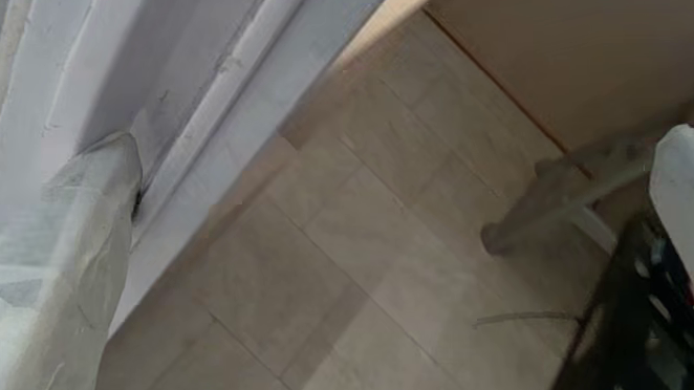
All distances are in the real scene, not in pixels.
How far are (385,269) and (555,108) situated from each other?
767 millimetres

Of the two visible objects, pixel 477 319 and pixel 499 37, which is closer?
pixel 477 319

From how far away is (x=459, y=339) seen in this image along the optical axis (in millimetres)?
1553

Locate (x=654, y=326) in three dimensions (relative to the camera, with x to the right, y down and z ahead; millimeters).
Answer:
(262, 113, 586)

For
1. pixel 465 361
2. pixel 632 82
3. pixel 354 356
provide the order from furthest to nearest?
pixel 632 82 > pixel 465 361 > pixel 354 356

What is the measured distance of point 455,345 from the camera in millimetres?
1536

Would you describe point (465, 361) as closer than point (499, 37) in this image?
Yes

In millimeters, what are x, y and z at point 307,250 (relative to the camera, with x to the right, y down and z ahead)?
(-85, 114, 1411)

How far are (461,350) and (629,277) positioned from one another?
98.9 centimetres

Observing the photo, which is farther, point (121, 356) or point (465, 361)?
point (465, 361)

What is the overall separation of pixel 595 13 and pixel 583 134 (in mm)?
371

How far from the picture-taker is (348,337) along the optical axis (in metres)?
1.384

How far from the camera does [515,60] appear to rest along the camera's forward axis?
1893 mm

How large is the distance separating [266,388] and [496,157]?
0.965 m

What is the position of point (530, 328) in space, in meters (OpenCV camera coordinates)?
(0.453, 0.333, 1.703)

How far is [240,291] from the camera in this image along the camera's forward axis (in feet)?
4.218

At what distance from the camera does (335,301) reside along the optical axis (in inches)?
55.12

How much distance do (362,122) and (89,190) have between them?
155.7cm

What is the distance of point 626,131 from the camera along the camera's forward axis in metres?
1.749

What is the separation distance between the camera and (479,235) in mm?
1725

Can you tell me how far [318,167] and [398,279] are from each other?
0.307m

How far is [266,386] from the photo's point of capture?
1.237 m

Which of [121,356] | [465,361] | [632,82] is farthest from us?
[632,82]
